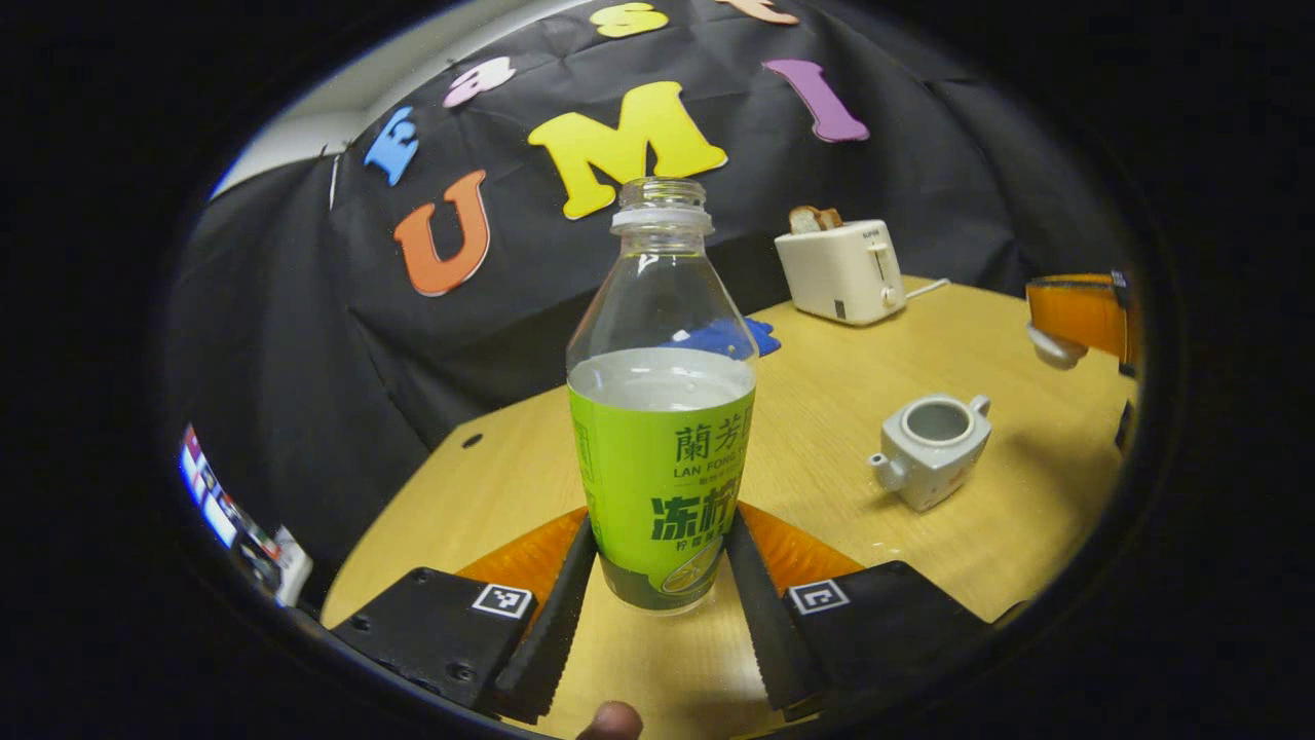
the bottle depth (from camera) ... 3 inches
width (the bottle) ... 2 inches
